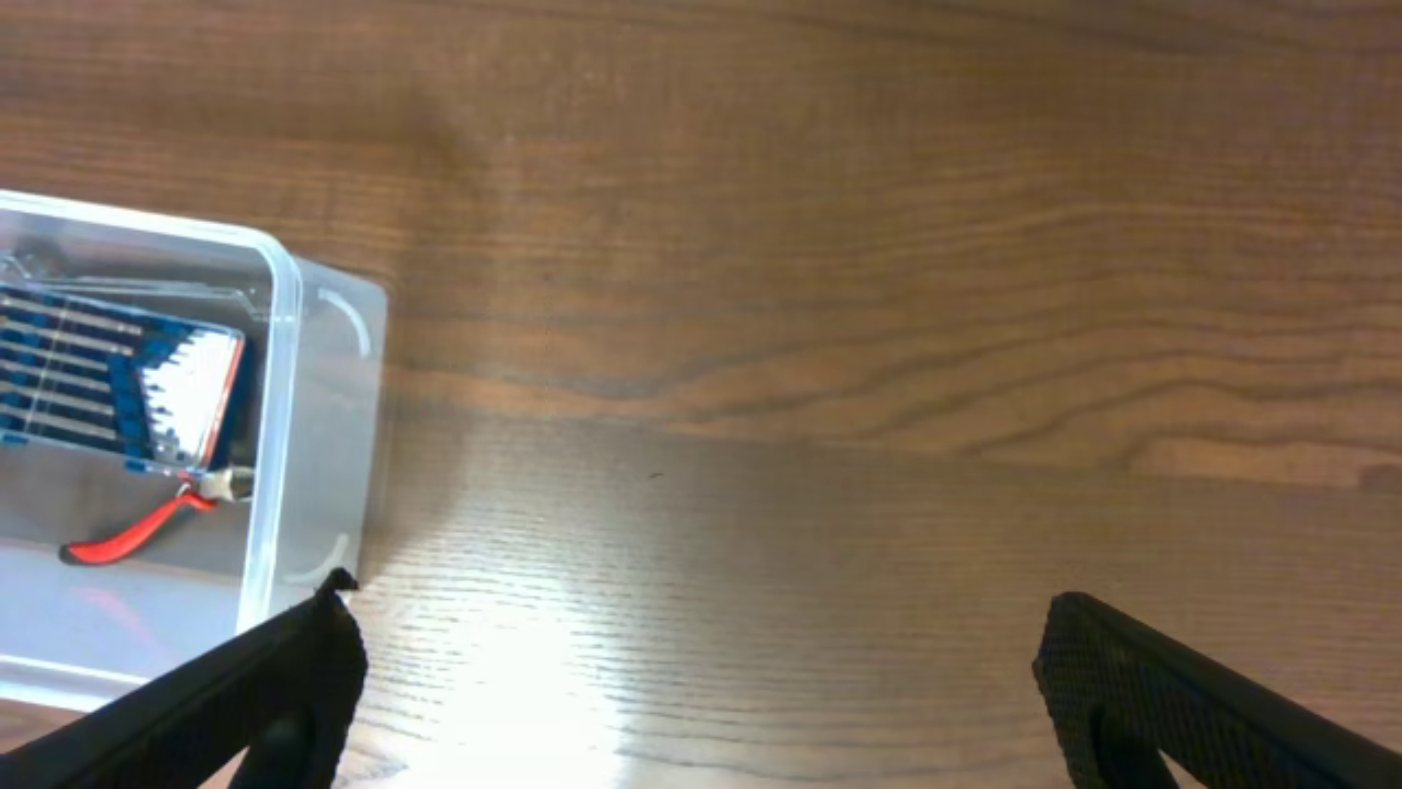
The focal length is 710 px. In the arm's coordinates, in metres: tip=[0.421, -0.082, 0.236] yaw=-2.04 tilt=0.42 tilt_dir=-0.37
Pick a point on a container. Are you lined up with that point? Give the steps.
Container: at (104, 625)
Where the gripper would land: (721, 457)
Gap right in the image ≈ -0.319 m
Gap up in the image ≈ -0.090 m
Image right, in the arm's axes = (cos(yaw), sin(yaw)) = (cos(-2.04), sin(-2.04)) = (-0.452, -0.892)
Image up, in the arm's axes = (-sin(yaw), cos(yaw)) = (0.892, -0.452)
Move = gap right × image right + gap up × image up = -0.319 × (-0.452, -0.892) + (-0.090) × (0.892, -0.452) = (0.064, 0.325) m
Target = tip + move = (0.421, -0.082) + (0.064, 0.325) = (0.485, 0.243) m
Distance to move = √(0.064² + 0.325²) = 0.331 m
Lined up (within 0.02 m)? 0.331 ≥ 0.02, so no
